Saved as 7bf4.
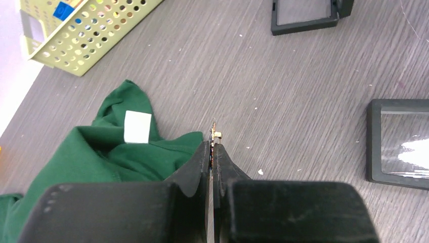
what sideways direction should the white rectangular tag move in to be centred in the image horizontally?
right
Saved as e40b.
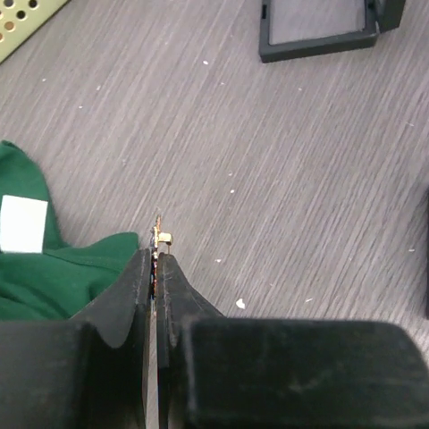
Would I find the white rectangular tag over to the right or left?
left
